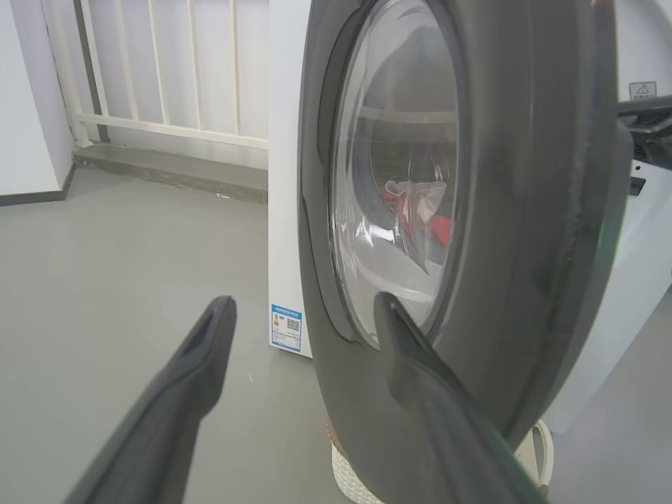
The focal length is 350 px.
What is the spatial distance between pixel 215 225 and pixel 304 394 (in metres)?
0.725

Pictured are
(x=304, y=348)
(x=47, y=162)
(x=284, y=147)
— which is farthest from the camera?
(x=47, y=162)

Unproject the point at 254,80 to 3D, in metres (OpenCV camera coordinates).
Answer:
(-0.291, -0.612, 1.239)

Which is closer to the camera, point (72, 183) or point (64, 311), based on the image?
point (64, 311)

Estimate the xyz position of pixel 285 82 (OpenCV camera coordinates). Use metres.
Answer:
(-0.068, -0.230, 0.475)

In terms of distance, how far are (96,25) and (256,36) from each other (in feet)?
2.196

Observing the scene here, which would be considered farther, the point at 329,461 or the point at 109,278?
the point at 109,278

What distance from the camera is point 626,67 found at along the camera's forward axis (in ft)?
1.286

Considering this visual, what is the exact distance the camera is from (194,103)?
4.369 feet

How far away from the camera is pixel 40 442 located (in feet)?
1.613

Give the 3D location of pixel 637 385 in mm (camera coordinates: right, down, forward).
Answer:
(735, 326, 837)

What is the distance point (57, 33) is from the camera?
1.210m

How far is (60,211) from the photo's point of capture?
3.715 ft

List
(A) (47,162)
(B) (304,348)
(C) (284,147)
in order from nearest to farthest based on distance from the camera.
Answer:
(C) (284,147) → (B) (304,348) → (A) (47,162)

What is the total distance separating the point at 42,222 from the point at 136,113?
24.02 inches

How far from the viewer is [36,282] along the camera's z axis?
0.803m

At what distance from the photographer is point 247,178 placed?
53.97 inches

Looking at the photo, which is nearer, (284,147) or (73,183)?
(284,147)

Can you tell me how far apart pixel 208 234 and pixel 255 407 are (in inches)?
26.27

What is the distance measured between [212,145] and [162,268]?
0.721 metres

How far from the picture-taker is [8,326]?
26.50 inches

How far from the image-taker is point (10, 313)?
707 mm

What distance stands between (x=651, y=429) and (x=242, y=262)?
105.3 centimetres
